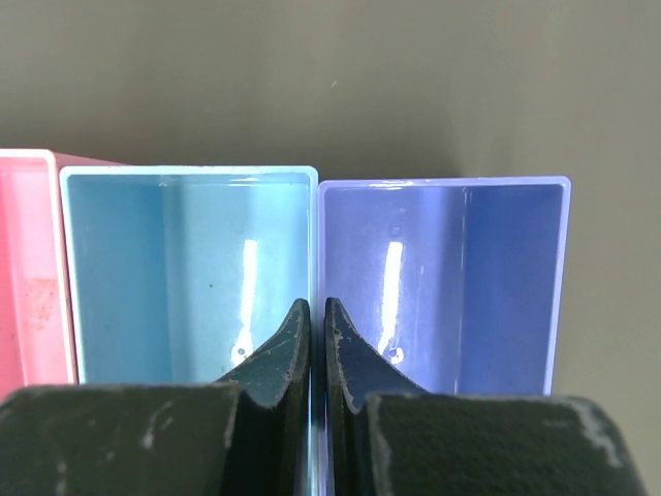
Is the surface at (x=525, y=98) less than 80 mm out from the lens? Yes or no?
no
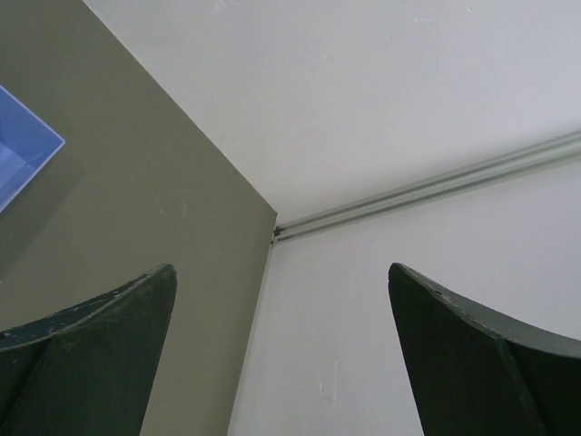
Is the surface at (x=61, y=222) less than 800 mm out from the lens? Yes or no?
yes
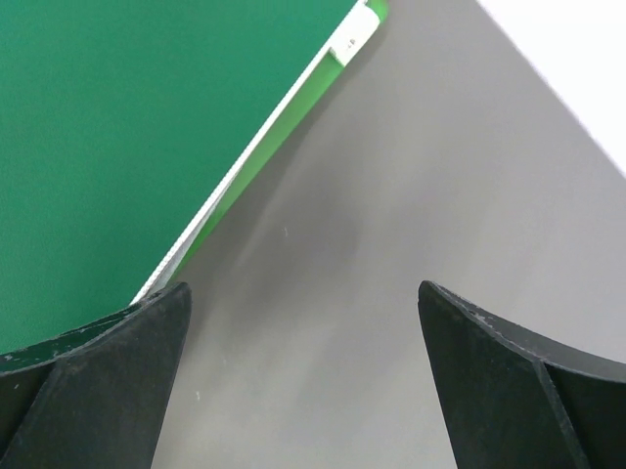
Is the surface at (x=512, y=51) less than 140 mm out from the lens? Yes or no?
no
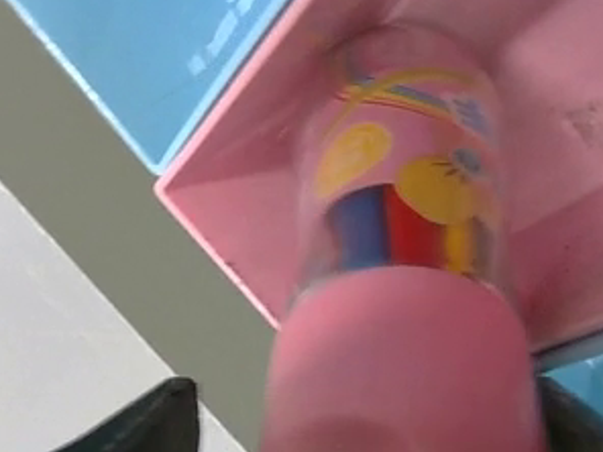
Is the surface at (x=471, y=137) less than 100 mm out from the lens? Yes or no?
no
